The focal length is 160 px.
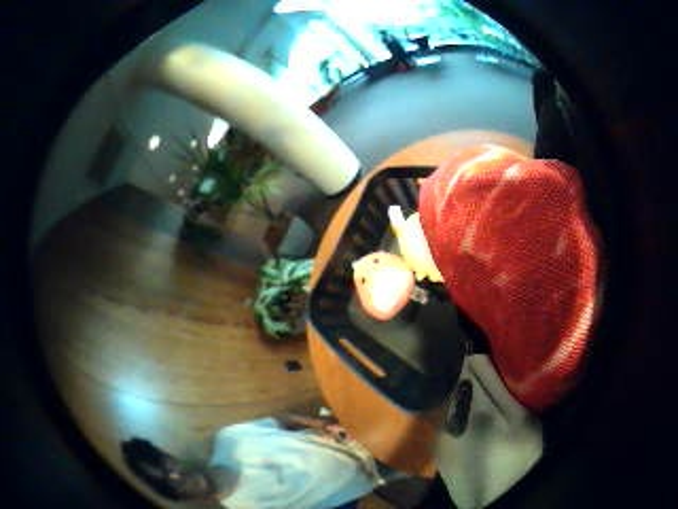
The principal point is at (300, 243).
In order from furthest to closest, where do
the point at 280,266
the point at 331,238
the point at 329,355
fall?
the point at 280,266, the point at 331,238, the point at 329,355

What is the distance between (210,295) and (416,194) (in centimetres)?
146.1

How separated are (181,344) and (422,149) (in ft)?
4.47

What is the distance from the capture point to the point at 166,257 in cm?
129.9

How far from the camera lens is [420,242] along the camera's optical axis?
25.2 centimetres

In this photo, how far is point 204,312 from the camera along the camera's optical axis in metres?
1.01

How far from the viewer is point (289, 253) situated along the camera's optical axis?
6.085 feet

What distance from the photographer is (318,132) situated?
1.28 meters

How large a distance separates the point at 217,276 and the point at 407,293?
1676 mm

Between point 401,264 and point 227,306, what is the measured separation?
1.31 m

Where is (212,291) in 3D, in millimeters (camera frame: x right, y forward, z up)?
(-766, 1288, -420)

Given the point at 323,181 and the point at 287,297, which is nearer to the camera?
the point at 287,297

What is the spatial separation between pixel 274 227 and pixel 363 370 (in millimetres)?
1928

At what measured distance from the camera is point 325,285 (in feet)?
1.18

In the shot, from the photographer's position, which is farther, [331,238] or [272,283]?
[272,283]

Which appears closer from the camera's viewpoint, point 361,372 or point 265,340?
point 361,372

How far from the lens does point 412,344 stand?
252 mm

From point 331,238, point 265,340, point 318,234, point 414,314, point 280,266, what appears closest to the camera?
point 414,314

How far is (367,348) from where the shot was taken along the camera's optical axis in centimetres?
27.0

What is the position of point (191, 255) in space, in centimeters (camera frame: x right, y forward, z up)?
(-122.9, 162.8, -13.7)

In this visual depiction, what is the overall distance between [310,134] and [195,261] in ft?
5.54

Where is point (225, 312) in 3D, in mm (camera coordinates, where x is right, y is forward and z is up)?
(-580, 1133, -535)

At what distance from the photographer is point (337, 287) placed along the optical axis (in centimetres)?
37.6
